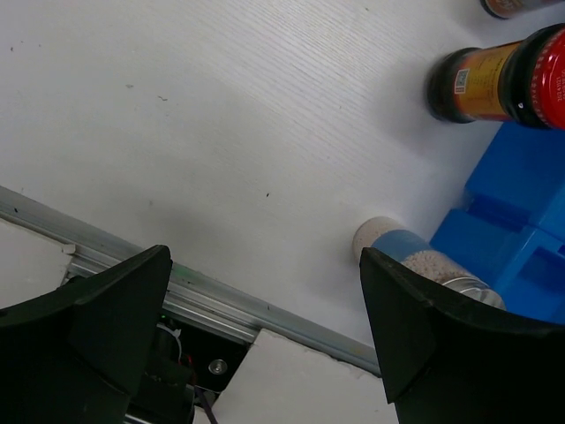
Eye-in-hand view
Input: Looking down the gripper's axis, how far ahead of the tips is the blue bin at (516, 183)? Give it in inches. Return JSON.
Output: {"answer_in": 5.2}
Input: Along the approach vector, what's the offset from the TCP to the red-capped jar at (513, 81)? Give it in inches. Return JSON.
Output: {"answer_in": 5.1}
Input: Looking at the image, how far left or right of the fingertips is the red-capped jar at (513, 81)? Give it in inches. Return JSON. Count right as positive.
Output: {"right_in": 6.3}
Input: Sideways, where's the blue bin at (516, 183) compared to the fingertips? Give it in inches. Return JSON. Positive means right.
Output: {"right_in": 8.4}
